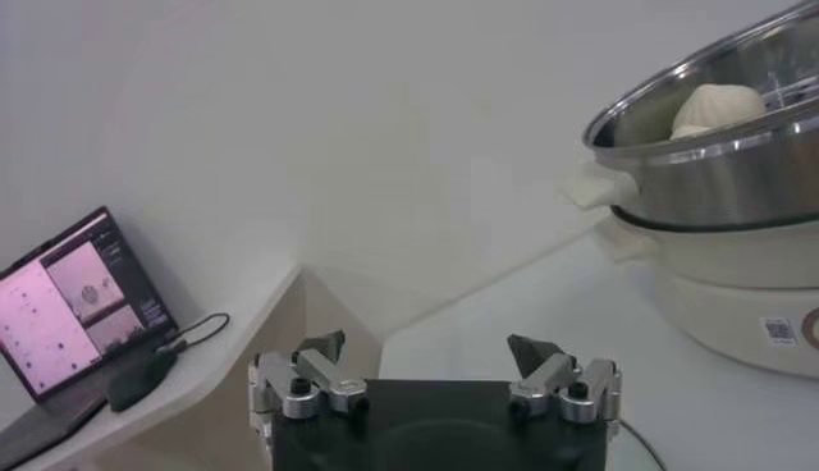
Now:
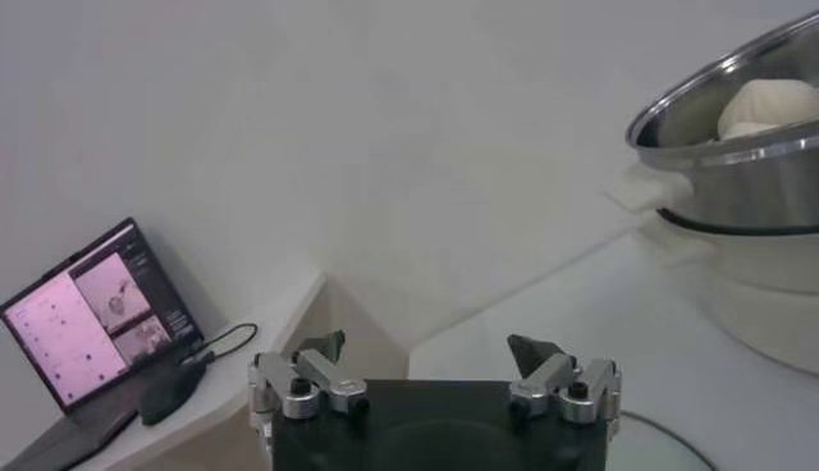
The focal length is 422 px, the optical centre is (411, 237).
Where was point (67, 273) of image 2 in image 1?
[38, 261]
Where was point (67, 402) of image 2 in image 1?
[38, 391]
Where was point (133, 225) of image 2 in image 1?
[107, 214]
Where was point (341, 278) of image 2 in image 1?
[316, 270]
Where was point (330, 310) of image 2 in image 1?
[305, 300]
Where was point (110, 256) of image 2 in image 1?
[83, 245]
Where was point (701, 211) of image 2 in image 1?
[647, 209]
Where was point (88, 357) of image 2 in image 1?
[61, 346]
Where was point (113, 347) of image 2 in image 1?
[86, 336]
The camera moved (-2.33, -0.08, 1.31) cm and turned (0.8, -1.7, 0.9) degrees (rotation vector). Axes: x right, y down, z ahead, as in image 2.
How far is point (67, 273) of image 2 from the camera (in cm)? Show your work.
Match in image 1: (38, 261)
Lens distortion: small
Without the rotation = (38, 261) rotated by (-0.8, 1.7, -0.9) degrees = (60, 272)
Shift in x = 60 - 67 = -7 px, too small to triangulate
Depth by eye ~ 75.7 cm
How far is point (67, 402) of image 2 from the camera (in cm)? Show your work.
Match in image 1: (38, 391)
Lens distortion: small
Without the rotation = (38, 391) rotated by (-0.8, 1.7, -0.9) degrees = (60, 399)
Shift in x = 60 - 67 = -7 px, too small to triangulate
Depth by eye ~ 80.8 cm
